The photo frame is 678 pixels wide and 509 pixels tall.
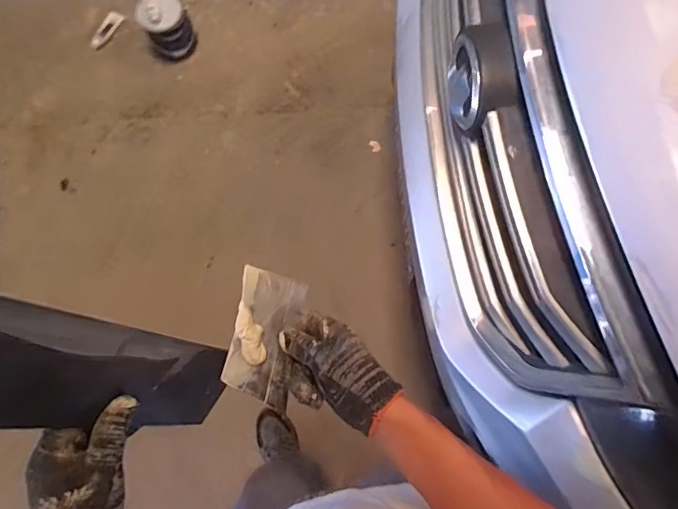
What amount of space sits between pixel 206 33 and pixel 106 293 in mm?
946

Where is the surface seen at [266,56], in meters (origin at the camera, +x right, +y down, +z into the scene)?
(-0.249, -0.686, 1.668)

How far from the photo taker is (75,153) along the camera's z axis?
1490 mm

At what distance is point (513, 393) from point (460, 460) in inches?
11.51

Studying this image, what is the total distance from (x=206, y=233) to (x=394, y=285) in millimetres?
587

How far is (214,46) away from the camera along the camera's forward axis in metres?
1.663

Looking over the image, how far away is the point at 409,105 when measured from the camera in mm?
896

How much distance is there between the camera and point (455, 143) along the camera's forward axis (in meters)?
0.772

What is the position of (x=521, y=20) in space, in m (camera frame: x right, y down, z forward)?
(0.243, -0.311, 0.636)

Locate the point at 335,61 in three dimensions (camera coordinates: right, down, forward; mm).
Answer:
(-10, -661, 1650)

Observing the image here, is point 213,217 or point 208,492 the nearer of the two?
point 208,492

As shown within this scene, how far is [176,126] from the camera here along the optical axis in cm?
158.9

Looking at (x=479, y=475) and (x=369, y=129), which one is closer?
(x=479, y=475)

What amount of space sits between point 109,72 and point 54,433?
1541mm

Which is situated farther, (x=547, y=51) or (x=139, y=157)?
(x=139, y=157)

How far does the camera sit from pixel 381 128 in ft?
5.304

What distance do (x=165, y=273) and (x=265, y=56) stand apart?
824 millimetres

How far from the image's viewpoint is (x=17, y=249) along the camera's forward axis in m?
1.358

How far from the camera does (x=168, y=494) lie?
1190 mm

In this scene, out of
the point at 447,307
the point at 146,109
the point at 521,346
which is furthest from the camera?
the point at 146,109

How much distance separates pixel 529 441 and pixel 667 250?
0.314 metres

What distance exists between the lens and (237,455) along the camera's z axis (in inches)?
49.55

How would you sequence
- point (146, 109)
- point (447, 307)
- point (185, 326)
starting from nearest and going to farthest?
point (447, 307) < point (185, 326) < point (146, 109)
